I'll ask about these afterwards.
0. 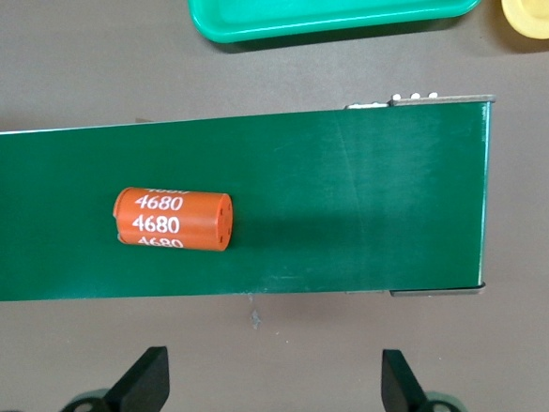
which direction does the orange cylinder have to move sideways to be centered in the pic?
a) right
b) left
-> a
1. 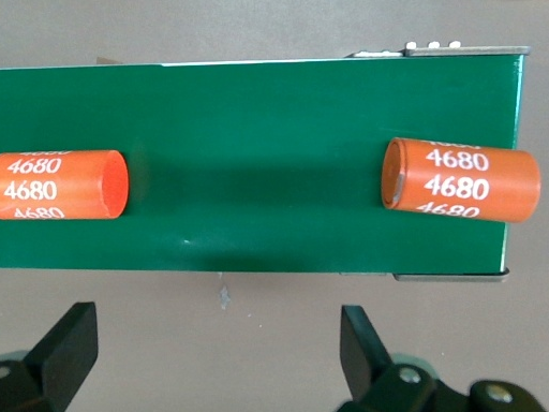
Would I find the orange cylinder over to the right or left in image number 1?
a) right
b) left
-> a
